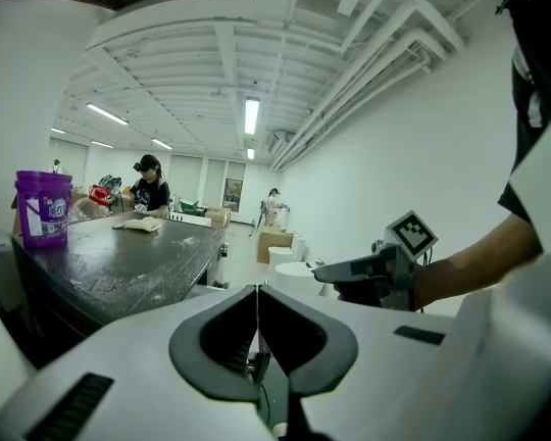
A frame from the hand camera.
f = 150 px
The spot at pixel (290, 278) lies at roughly 1.82 m from the camera.
From the lens, the spot at pixel (232, 212) is about 4.58 m away.
Along the camera's viewing axis, the spot at pixel (287, 111) is 2.41 m out.
Relative to the camera, the spot at pixel (209, 134) sits at a depth of 3.62 m.
